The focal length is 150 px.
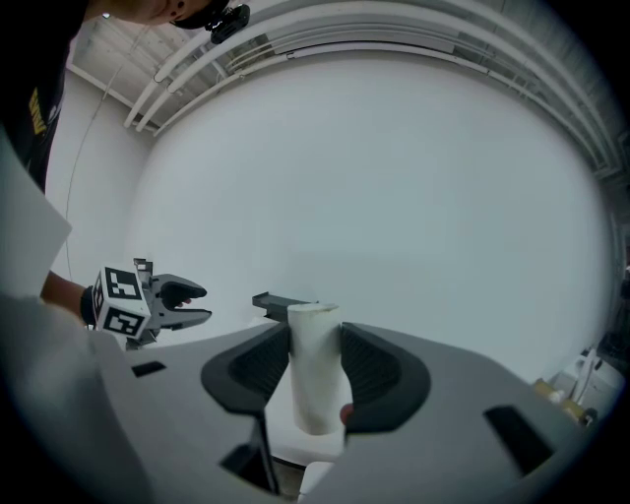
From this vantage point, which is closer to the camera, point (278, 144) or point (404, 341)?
point (404, 341)

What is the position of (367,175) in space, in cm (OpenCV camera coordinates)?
(16.0, -21.9, 40.9)

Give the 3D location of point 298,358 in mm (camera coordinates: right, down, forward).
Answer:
(-13, 87, 100)

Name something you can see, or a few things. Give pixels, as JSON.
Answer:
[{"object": "old roll", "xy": [315, 389]}]

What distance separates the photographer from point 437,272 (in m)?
0.336

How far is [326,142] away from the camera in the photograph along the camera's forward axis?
455 mm

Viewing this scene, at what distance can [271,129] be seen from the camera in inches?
20.68

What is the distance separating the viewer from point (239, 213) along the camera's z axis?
0.507m

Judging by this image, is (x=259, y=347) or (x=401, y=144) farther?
(x=401, y=144)

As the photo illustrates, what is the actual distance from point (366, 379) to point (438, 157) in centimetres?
60.3

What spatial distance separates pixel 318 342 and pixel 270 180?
52.4 cm

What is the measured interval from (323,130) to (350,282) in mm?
537

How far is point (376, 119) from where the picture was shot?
42.0 cm

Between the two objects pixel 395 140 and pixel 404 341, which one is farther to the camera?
pixel 395 140

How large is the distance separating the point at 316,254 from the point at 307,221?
0.333 feet

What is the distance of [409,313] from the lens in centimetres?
34.4

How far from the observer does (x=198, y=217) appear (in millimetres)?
571

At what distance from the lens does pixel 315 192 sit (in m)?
0.443
